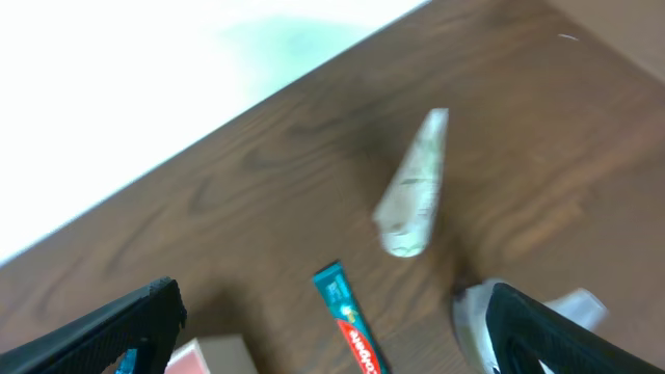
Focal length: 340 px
To center the gripper on the white leaf-printed tube at 405,213, go left or right? Use a full sentence. Relative to my fingers, the white leaf-printed tube at 405,213 is on my right.
How far away along the pointing direction is the toothpaste tube at 330,282 from the gripper fingertips? Roughly is fine. Use a full sentence. Measured along the approach axis, the fingertips are short of the toothpaste tube at 330,282 by 22 centimetres.
Determine if the end effector, advanced 8.2 centimetres along its pointing direction, would still be short of the white leaf-printed tube at 405,213. Yes
